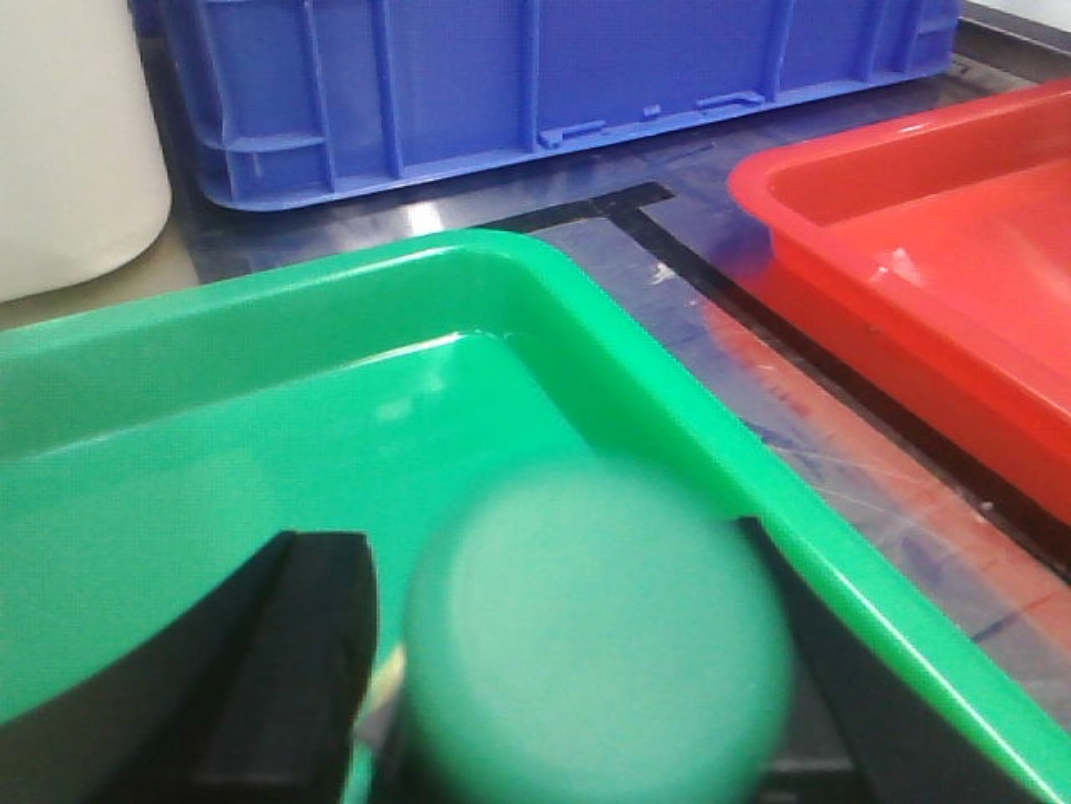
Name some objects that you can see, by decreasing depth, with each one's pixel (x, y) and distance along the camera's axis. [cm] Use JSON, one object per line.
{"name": "blue plastic crate", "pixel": [290, 103], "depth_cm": 32.4}
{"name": "red plastic tray", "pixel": [929, 253], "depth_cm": 32.4}
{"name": "white cylindrical container", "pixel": [84, 185], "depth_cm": 28.7}
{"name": "green plastic tray", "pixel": [148, 448], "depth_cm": 24.1}

